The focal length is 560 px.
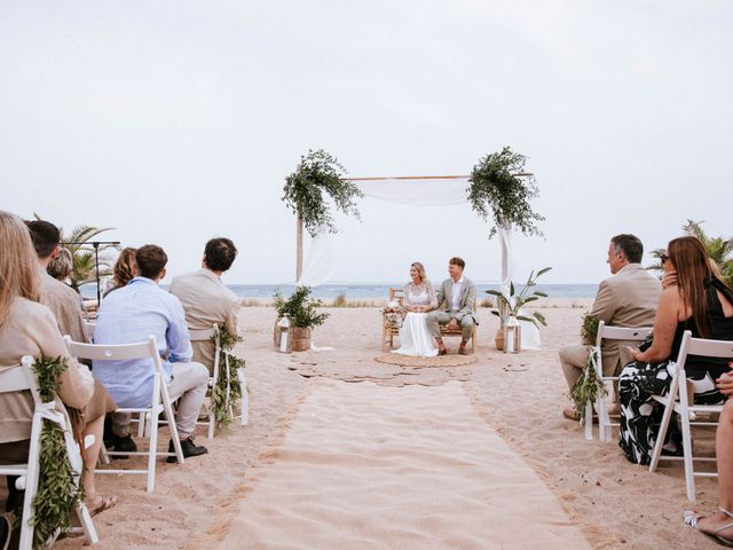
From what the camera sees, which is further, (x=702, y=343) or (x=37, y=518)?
(x=702, y=343)

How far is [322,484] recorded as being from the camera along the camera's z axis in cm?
303

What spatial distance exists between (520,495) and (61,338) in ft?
7.42

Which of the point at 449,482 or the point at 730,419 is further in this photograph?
the point at 449,482

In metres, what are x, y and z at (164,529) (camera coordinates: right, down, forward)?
(-0.89, 1.12, 2.46)

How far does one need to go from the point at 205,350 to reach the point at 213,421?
505 millimetres

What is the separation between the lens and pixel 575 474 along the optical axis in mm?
3236

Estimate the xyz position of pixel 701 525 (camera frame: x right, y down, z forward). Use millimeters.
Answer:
(1440, 1076, 2416)

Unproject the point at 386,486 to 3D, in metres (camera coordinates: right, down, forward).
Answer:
(0.11, 1.12, 2.99)

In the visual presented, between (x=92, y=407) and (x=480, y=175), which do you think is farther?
(x=480, y=175)

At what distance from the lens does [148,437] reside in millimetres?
3955

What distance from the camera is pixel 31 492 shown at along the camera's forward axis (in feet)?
6.61

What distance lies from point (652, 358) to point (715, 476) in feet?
2.18

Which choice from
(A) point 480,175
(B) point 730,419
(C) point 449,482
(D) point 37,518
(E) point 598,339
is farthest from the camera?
(A) point 480,175

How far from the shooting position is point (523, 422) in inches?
175

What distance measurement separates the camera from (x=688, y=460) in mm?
2838

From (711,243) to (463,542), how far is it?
11.6m

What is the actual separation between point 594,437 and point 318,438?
1.96 m

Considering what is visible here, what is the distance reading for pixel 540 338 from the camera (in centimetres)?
974

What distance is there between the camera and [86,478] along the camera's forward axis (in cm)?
261

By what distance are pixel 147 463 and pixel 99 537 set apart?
1.05 metres

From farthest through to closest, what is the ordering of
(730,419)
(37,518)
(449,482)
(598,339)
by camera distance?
1. (598,339)
2. (449,482)
3. (730,419)
4. (37,518)

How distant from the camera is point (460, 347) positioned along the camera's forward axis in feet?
27.2
